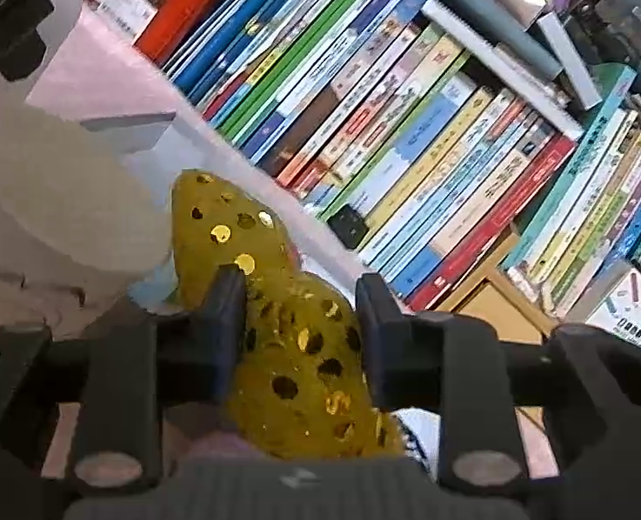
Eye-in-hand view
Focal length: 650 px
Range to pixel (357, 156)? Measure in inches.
about 25.6 inches

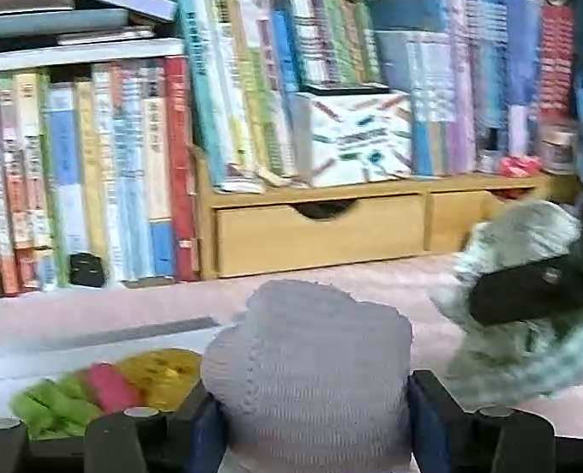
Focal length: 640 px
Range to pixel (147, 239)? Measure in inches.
about 26.1 inches

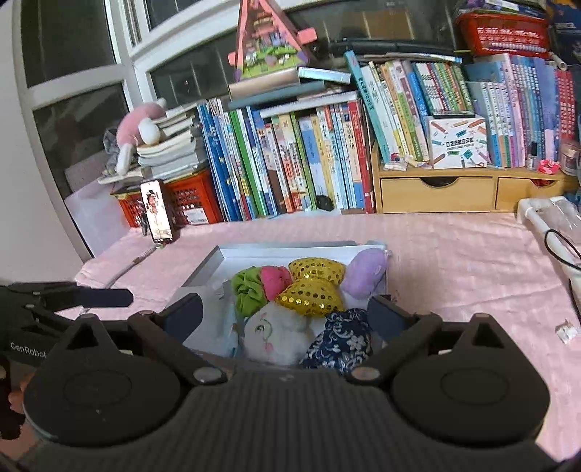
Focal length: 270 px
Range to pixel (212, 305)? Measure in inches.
about 13.0 inches

